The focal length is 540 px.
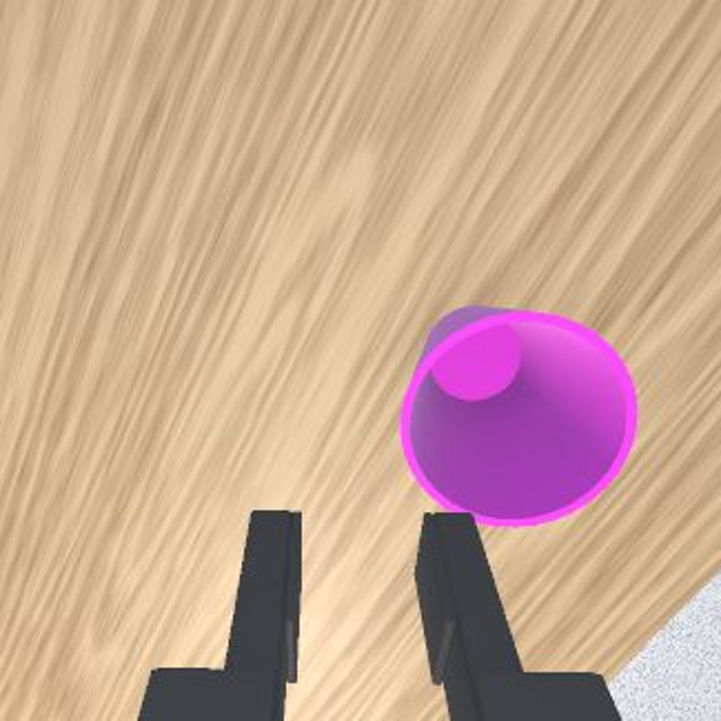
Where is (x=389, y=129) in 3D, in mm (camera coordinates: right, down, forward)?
(12, -101, 253)

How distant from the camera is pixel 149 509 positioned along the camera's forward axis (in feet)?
0.998

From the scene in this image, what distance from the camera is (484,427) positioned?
0.243 m

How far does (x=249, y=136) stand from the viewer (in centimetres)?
25.8

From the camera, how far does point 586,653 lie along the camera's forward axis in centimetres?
30.3

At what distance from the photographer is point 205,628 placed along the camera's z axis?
320mm

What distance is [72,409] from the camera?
0.965 feet

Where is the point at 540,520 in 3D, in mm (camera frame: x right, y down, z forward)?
(58, 53, 175)

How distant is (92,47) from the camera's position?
0.255 m

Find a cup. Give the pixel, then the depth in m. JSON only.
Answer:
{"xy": [515, 415], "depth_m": 0.241}

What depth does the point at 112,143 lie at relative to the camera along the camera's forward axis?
0.263 meters
